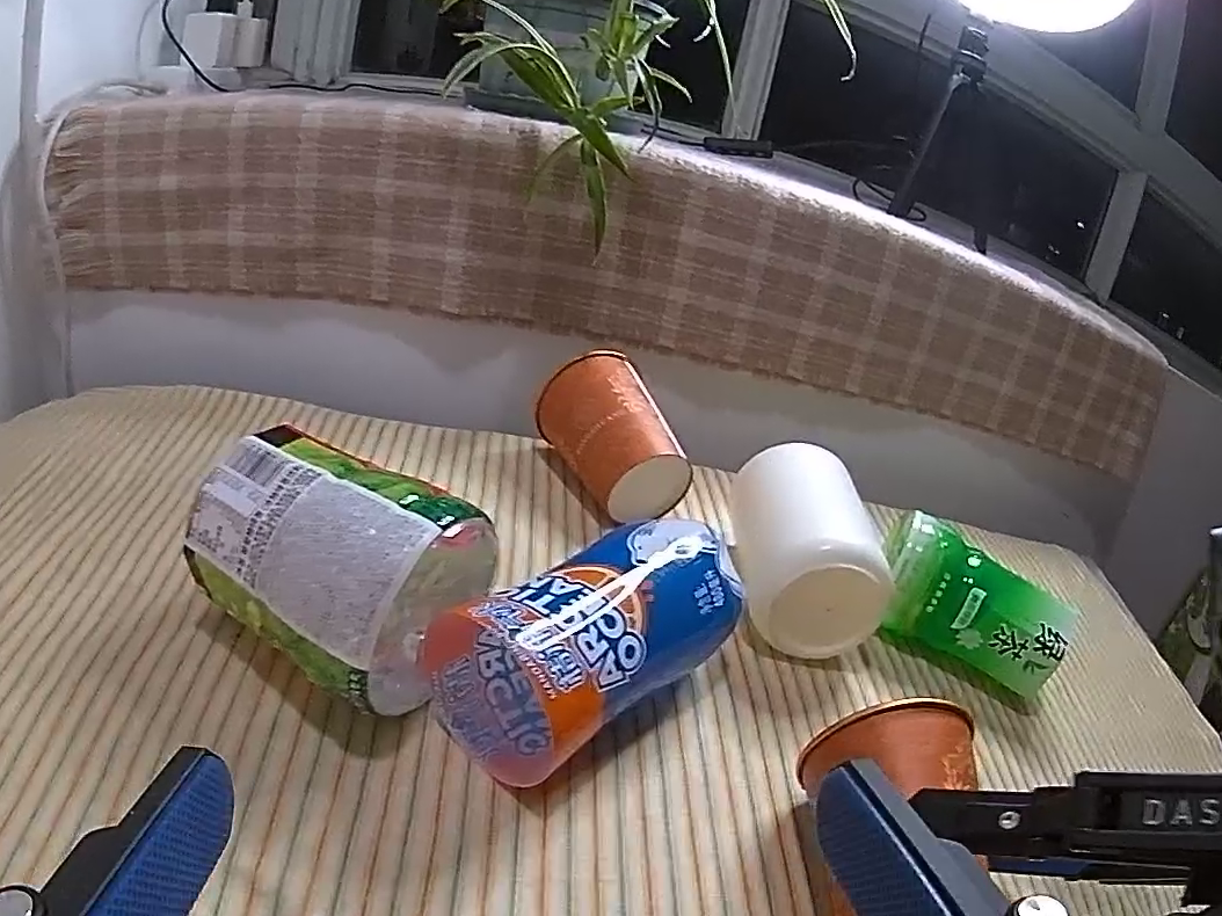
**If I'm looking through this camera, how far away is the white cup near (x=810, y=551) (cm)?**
29.3 centimeters

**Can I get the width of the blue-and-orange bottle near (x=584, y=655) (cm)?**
5.5 centimeters

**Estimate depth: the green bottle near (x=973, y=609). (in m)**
0.312 meters

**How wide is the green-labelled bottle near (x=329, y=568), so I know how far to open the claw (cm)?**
7.2 centimeters

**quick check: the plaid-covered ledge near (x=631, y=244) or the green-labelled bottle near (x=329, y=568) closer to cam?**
the green-labelled bottle

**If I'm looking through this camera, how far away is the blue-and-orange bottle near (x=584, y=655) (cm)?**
22.5 centimeters

